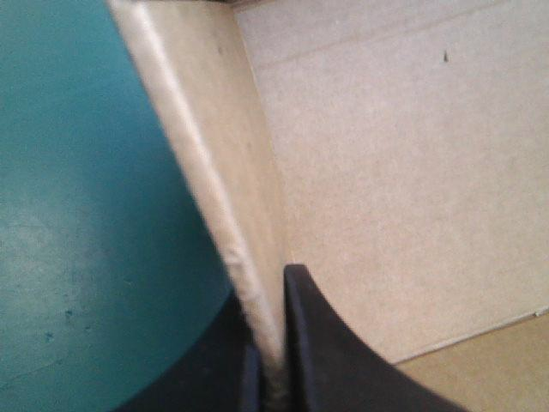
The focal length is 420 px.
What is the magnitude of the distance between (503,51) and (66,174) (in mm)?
201

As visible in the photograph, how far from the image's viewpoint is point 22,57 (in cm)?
18.6

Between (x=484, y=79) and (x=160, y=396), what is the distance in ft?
0.61

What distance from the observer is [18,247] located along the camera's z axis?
19.2cm

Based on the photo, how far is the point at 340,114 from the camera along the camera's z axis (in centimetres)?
18.6

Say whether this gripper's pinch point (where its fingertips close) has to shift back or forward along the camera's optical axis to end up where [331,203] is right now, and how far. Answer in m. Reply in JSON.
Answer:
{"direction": "forward", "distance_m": 0.073}

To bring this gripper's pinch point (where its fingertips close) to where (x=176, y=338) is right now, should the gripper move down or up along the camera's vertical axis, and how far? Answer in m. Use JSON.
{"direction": "down", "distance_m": 0.042}

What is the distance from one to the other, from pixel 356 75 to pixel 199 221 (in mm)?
97

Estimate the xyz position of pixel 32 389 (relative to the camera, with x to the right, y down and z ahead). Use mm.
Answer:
(-110, 94, 198)

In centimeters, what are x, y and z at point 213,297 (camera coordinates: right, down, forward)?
(-2.8, 5.4, 20.3)

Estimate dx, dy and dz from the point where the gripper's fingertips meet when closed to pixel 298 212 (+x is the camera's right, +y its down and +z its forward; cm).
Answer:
(1.1, -1.9, 7.1)

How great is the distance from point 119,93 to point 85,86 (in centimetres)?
1.5

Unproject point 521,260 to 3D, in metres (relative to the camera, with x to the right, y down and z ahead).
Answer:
(0.122, 0.037, 0.209)

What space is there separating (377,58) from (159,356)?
0.554ft

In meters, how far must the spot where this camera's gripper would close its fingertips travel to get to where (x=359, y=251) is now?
0.09

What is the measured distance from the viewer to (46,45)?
0.613ft

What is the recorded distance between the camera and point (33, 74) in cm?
18.7

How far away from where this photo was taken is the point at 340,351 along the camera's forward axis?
0.07m

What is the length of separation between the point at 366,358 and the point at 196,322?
14.6 centimetres

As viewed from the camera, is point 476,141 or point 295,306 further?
point 476,141

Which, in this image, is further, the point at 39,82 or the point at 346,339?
the point at 39,82

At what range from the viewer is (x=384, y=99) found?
186 mm

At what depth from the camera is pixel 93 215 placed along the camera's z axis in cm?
19.4

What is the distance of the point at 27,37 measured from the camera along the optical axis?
0.609ft
